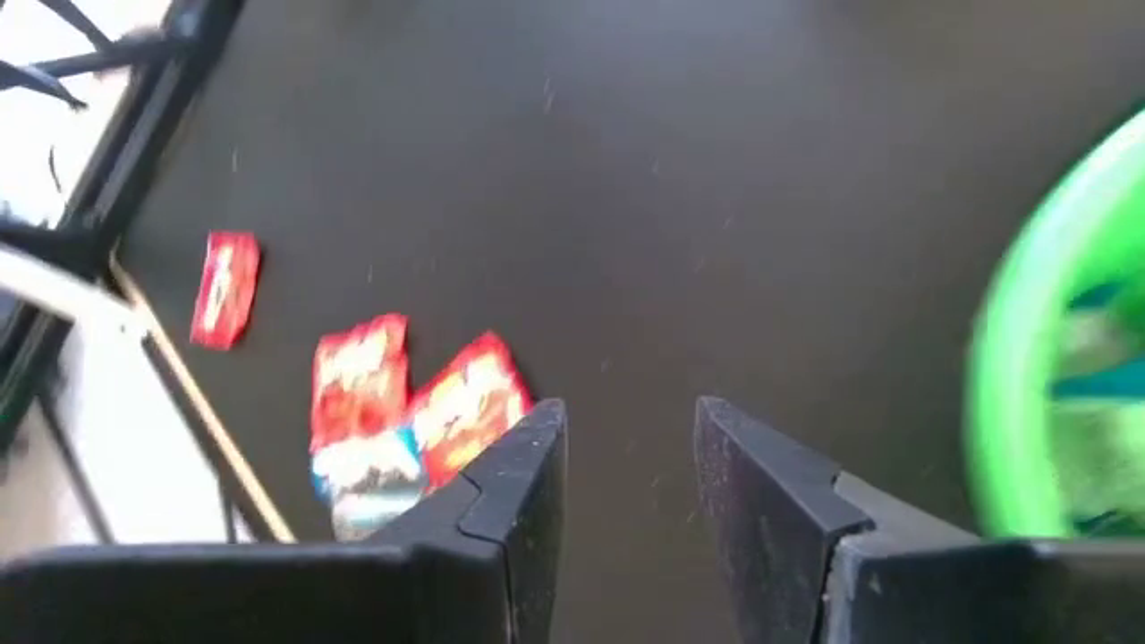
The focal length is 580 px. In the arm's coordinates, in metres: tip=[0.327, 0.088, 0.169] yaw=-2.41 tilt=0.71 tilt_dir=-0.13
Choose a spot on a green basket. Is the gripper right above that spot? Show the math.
Green basket: pixel (1079, 249)
Spot straight below the gripper: (800, 419)
Gap right in the picture ≈ 0.079 m
Gap up in the picture ≈ 0.038 m
Picture right, in the arm's axes = (cos(yaw), sin(yaw)) = (cos(-2.41), sin(-2.41)) = (-0.744, -0.668)
Picture up, in the arm's axes = (-sin(yaw), cos(yaw)) = (0.668, -0.744)
Move = gap right * picture right + gap up * picture up = 0.079 * (-0.744, -0.668) + 0.038 * (0.668, -0.744) = (-0.033, -0.081) m
Target = tip + move = (0.327, 0.088) + (-0.033, -0.081) = (0.294, 0.007) m
Distance to move = sqrt((-0.033)^2 + (-0.081)^2) = 0.087 m
Lined up (within 0.02 m)? 0.087 >= 0.02, so no
